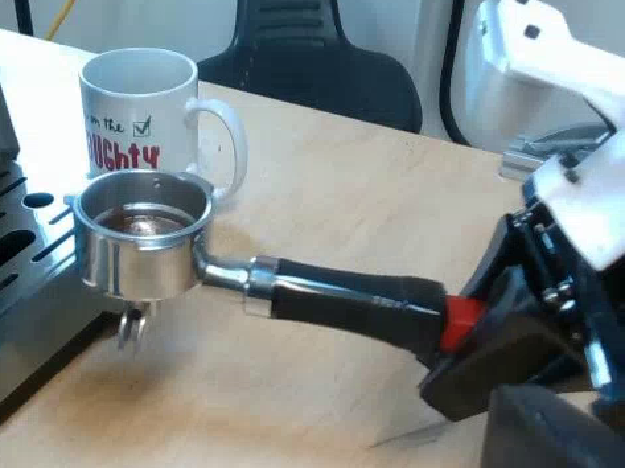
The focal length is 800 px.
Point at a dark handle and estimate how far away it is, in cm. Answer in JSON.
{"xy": [397, 310], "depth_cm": 32.7}
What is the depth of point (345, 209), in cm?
58.2
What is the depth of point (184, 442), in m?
0.41
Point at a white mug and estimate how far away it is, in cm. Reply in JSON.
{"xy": [142, 103], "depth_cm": 51.9}
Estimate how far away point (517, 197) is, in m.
0.60
